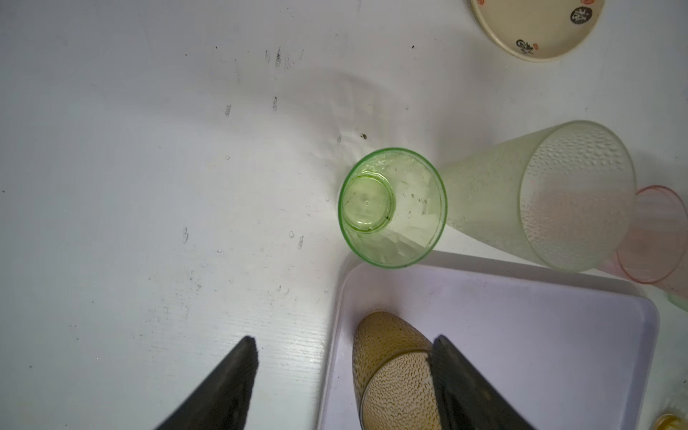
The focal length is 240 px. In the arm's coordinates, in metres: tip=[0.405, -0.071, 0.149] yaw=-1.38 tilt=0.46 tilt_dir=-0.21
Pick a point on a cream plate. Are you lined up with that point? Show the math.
Cream plate: at (538, 29)
Spot straight below the gripper: (315, 261)
Gap right in the image ≈ 0.226 m
Gap up in the image ≈ 0.215 m
Image right, in the arm's axes = (cos(yaw), sin(yaw)) = (cos(-1.38), sin(-1.38)) = (0.190, -0.982)
Image up, in the arm's axes = (-sin(yaw), cos(yaw)) = (0.982, 0.190)
Move = gap right * image right + gap up * image up = 0.226 * (0.190, -0.982) + 0.215 * (0.982, 0.190) = (0.254, -0.181) m
New position = tip + move = (0.405, -0.071) + (0.254, -0.181) = (0.659, -0.252) m
Distance to move = sqrt(0.254^2 + (-0.181)^2) = 0.312 m
Lined up (within 0.02 m)? 0.312 >= 0.02, so no
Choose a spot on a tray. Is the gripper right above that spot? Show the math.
Tray: at (557, 341)
Spot straight below the gripper: (315, 261)
Gap right in the image ≈ 0.272 m
Gap up in the image ≈ -0.096 m
Image right, in the arm's axes = (cos(yaw), sin(yaw)) = (cos(-1.38), sin(-1.38)) = (0.190, -0.982)
Image up, in the arm's axes = (-sin(yaw), cos(yaw)) = (0.982, 0.190)
Move = gap right * image right + gap up * image up = 0.272 * (0.190, -0.982) + (-0.096) * (0.982, 0.190) = (-0.043, -0.285) m
New position = tip + move = (0.405, -0.071) + (-0.043, -0.285) = (0.362, -0.356) m
Distance to move = sqrt((-0.043)^2 + (-0.285)^2) = 0.288 m
Lined up (within 0.02 m)? 0.288 >= 0.02, so no
